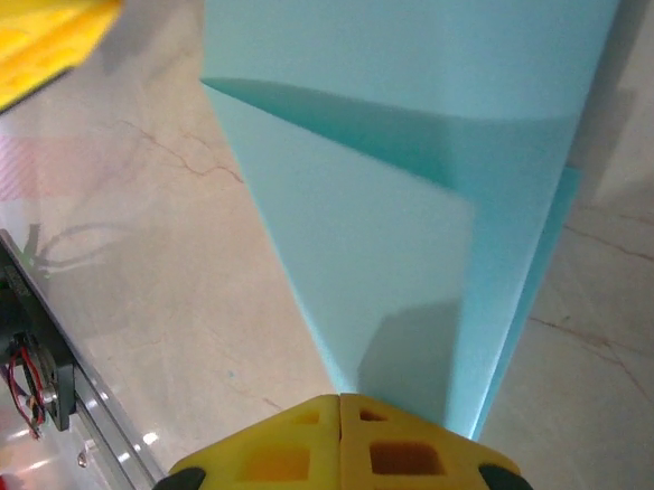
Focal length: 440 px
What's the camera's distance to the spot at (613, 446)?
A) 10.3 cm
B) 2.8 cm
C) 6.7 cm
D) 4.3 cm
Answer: C)
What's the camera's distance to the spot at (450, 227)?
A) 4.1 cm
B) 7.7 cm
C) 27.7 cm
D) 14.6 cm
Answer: B)
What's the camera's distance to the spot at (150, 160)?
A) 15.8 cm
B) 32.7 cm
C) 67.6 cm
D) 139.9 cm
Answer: A)
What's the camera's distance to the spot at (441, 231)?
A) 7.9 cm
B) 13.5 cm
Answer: A)
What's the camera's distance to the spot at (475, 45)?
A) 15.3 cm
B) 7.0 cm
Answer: B)
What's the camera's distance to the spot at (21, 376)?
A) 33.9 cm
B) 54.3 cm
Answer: A)
